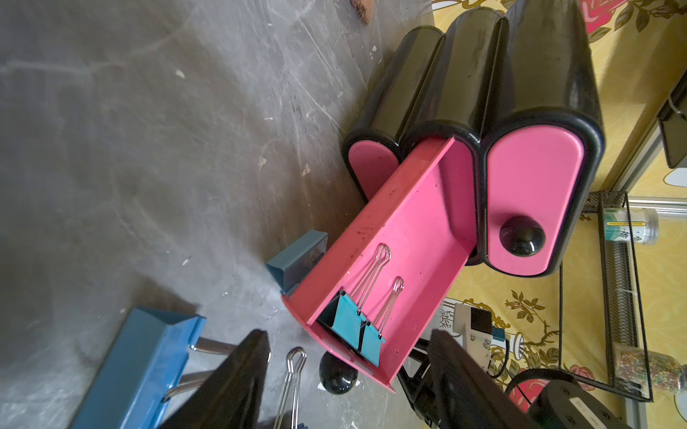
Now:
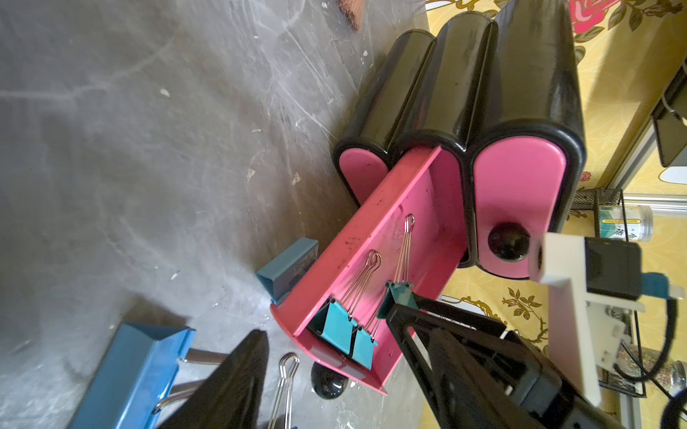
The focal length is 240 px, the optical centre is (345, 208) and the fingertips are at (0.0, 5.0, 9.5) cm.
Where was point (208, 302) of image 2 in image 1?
[219, 291]
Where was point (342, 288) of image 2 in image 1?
[352, 281]
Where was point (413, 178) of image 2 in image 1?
[426, 169]
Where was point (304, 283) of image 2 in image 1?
[315, 274]
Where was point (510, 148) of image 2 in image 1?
[526, 138]
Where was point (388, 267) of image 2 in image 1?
[397, 262]
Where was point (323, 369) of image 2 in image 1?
[333, 362]
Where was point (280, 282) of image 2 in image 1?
[289, 273]
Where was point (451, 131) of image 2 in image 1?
[466, 121]
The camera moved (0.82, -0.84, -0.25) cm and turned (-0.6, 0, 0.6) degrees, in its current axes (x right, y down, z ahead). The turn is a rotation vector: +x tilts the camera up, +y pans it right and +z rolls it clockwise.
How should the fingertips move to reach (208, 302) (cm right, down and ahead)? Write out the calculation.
In image 1: (219, 291)
Lens distortion: small
Corrected for the turn = (219, 291) rotated by (0.6, 0, -0.6) degrees = (220, 290)
Parallax in x = 220 - 208 = 12 px
Pixels from centre = 220 - 345 = -125 px
Depth = (focal length * move right - pixels from centre * move ahead) / parallax = (240 * 0.82 - (-125) * (-0.25)) / 12 = (196.8 - 31.25) / 12 = 165.55 / 12 = 13.8 cm
Right of the camera ≈ -7.9 cm
Down from the camera ≈ 5.1 cm
From the fingertips = (right, down, depth) - fingertips = (-7.9, 5.1, 13.8) - (0.0, 5.0, 9.5) = (-7.9, 0.1, 4.3) cm
Between the fingers? no
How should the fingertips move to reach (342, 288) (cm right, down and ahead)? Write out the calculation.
In image 1: (352, 281)
Lens distortion: small, but non-square pixels can throw off triangulation
Depth ≈ 19.9 cm
Right of the camera ≈ -0.2 cm
Down from the camera ≈ 6.2 cm
From the fingertips = (right, down, depth) - fingertips = (-0.2, 6.2, 19.9) - (0.0, 5.0, 9.5) = (-0.2, 1.2, 10.4) cm
Between the fingers? no
